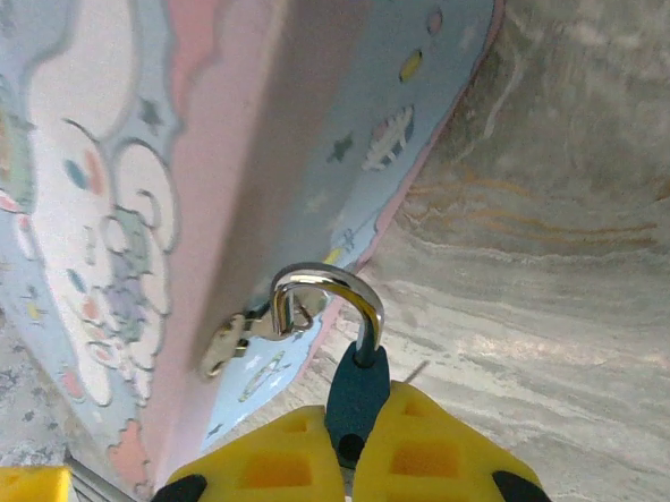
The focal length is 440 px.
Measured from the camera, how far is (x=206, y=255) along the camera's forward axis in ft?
0.249

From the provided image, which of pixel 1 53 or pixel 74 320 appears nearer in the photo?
pixel 1 53

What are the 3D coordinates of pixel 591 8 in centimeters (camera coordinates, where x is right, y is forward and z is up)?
(5.3, 9.1, 5.1)

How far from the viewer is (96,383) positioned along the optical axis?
0.441ft

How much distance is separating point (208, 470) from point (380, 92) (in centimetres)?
6.9

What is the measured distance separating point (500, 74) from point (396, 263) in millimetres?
63

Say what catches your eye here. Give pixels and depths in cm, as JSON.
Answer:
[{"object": "hasp", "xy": [228, 337], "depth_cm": 10.0}, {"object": "padlock", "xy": [357, 385], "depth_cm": 8.8}]

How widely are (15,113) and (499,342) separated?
0.140 meters

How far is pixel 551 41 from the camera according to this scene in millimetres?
97

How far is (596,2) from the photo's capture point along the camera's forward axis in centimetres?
9.0

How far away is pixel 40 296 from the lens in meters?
0.141

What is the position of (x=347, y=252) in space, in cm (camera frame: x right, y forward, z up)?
(0.4, 12.7, 0.0)

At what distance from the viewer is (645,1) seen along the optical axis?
3.37 inches

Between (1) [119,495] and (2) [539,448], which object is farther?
(1) [119,495]

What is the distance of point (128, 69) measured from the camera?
0.071m

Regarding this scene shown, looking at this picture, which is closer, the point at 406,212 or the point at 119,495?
the point at 406,212

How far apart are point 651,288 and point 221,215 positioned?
0.318ft

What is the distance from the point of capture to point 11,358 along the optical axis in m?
0.567
